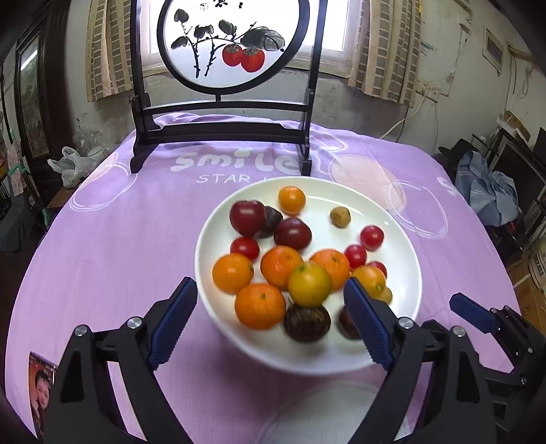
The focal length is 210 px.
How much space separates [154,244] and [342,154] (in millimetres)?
393

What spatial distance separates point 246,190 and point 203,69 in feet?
0.849

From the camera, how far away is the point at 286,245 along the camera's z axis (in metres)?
0.217

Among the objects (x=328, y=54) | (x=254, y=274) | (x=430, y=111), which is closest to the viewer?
(x=254, y=274)

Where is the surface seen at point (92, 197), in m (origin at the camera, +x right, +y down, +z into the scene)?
(-0.323, -0.051, 0.278)

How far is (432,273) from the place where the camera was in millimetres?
231

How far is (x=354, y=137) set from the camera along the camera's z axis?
0.475 m

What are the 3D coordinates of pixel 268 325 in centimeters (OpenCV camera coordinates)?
(-0.2, 8.6, 16.5)

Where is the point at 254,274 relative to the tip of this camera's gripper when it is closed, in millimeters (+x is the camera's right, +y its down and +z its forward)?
(-15, 12, 65)

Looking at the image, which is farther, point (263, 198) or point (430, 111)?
point (430, 111)

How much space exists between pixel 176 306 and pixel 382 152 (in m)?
0.524

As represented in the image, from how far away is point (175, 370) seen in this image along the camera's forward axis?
0.145 metres

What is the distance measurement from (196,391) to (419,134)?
138.4 centimetres

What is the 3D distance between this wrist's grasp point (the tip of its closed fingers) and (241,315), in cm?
5.8

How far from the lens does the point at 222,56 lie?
0.887 ft

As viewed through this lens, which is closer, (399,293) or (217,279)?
(217,279)

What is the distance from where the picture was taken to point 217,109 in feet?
2.942

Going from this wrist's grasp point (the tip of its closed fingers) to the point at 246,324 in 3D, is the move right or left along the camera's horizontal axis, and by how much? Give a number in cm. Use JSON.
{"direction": "left", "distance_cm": 1.9}

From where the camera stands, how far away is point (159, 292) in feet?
0.644

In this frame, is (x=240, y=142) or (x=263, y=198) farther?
(x=240, y=142)

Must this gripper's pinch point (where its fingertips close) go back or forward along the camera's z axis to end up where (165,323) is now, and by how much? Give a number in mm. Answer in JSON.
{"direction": "back", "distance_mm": 56}

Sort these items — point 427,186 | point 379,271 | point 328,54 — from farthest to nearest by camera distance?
point 328,54, point 427,186, point 379,271

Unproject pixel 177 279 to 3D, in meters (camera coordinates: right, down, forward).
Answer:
(-0.102, 0.060, 0.210)

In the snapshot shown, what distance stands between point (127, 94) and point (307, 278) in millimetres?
1249

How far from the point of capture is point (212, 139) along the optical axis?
1.281ft

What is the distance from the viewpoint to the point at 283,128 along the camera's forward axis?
38.0cm

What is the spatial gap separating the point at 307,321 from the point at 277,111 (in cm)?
99.3
